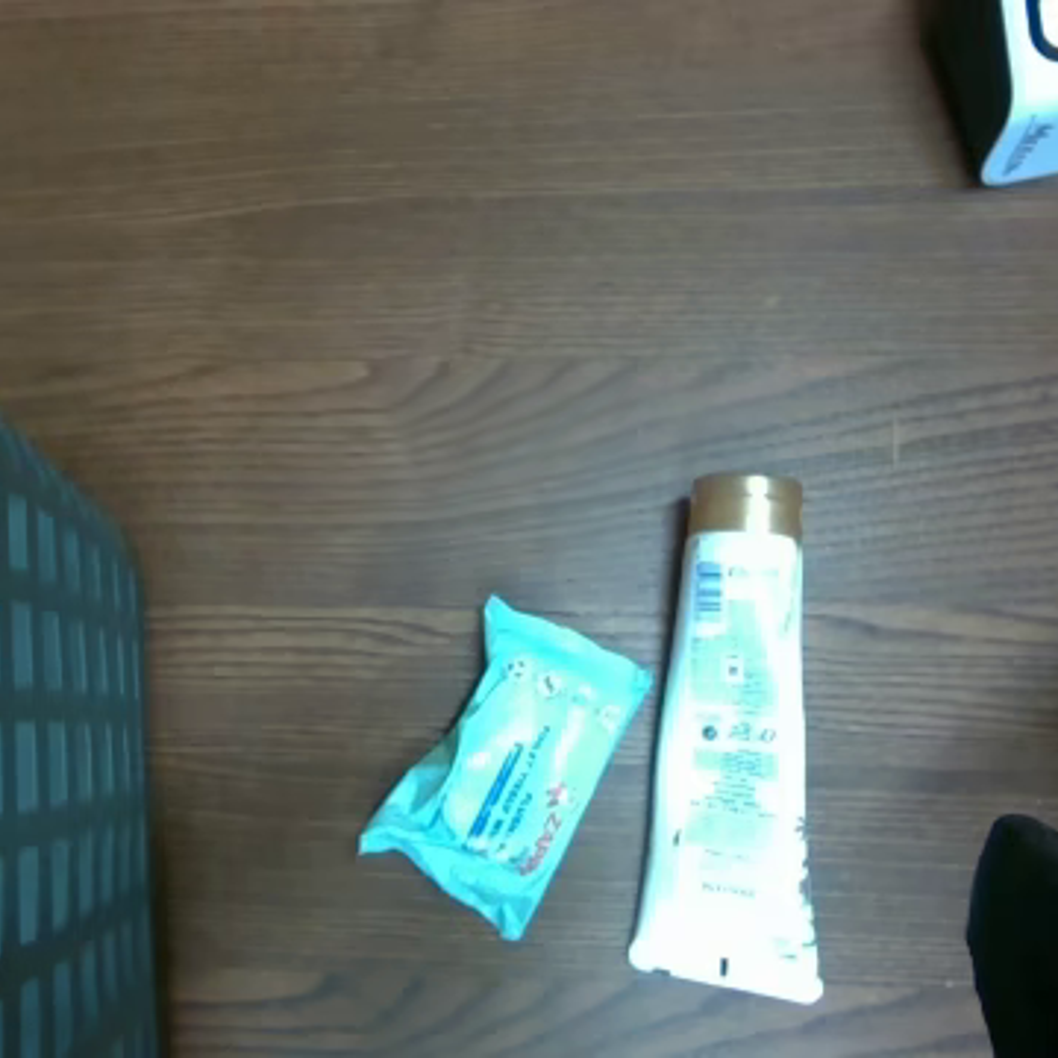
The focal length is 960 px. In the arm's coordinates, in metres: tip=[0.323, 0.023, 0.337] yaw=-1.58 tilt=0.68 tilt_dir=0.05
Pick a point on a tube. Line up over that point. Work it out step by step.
Tube: at (727, 915)
Spot straight below the gripper: (483, 779)
Error right in the image ≈ 0.098 m
Error up in the image ≈ -0.052 m
Image right, in the arm's axes = (cos(yaw), sin(yaw)) = (cos(-1.58), sin(-1.58)) = (-0.009, -1.000)
Image up, in the arm's axes = (-sin(yaw), cos(yaw)) = (1.000, -0.009)
Move = error right * image right + error up * image up = 0.098 * (-0.009, -1.000) + (-0.052) * (1.000, -0.009) = (-0.053, -0.098) m
Goal = tip + move = (0.323, 0.023) + (-0.053, -0.098) = (0.270, -0.075) m
Length of the move = sqrt((-0.053)^2 + (-0.098)^2) = 0.111 m
Lined up already (within 0.02 m)? 0.111 >= 0.02, so no
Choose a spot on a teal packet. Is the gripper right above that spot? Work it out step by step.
Teal packet: at (480, 812)
Spot straight below the gripper: (483, 779)
Error right in the image ≈ -0.001 m
Error up in the image ≈ -0.013 m
Image right, in the arm's axes = (cos(yaw), sin(yaw)) = (cos(-1.58), sin(-1.58)) = (-0.009, -1.000)
Image up, in the arm's axes = (-sin(yaw), cos(yaw)) = (1.000, -0.009)
Move = error right * image right + error up * image up = -0.001 * (-0.009, -1.000) + (-0.013) * (1.000, -0.009) = (-0.013, 0.001) m
Goal = tip + move = (0.323, 0.023) + (-0.013, 0.001) = (0.310, 0.024) m
Length of the move = sqrt((-0.013)^2 + 0.001^2) = 0.013 m
Lined up (within 0.02 m)? 0.013 < 0.02, so yes
